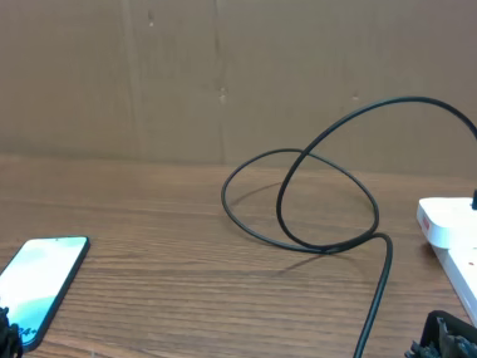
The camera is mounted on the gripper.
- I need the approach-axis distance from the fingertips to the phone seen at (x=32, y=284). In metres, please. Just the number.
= 0.242
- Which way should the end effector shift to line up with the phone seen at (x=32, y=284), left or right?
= left
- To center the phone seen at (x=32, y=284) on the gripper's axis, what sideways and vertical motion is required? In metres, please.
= left by 0.188; down by 0.183
